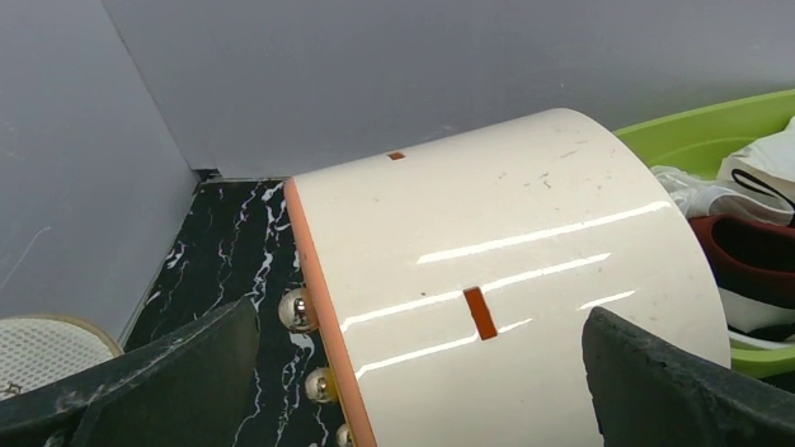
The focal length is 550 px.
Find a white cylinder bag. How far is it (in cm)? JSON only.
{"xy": [507, 226], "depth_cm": 24.4}
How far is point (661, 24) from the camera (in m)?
0.543
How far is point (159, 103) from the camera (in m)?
0.638
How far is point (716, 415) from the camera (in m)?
0.079
